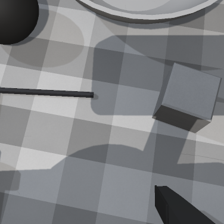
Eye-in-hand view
The range from the camera to the block at (x=187, y=98) is 17cm.
In this image, the depth of the spot at pixel (x=200, y=45) is roughly 21cm.
The range from the camera to the hex key at (x=31, y=92) is 19cm.
